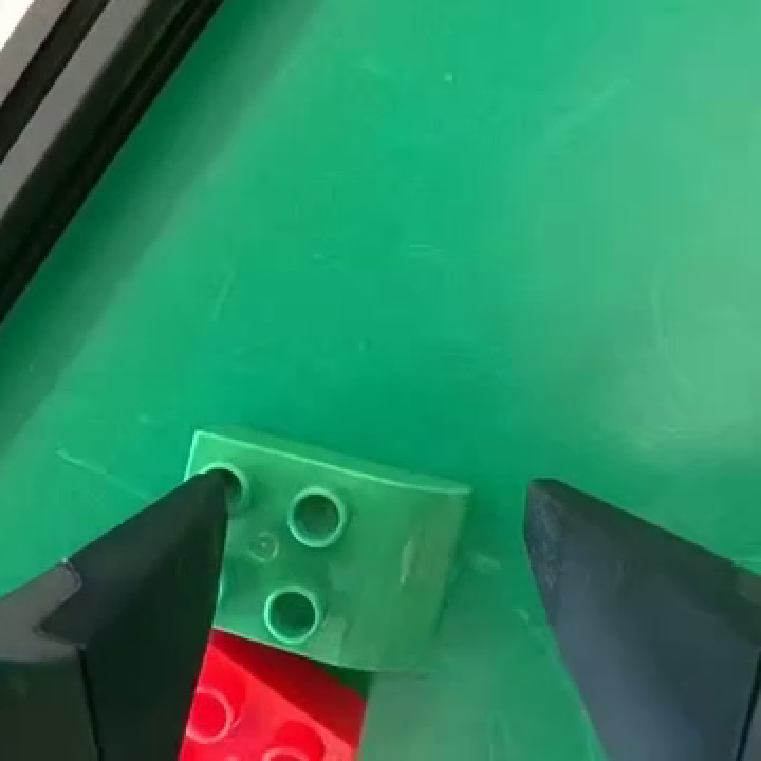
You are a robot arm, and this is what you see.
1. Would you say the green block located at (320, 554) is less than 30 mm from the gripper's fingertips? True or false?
True.
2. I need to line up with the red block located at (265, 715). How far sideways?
1.8 cm left.
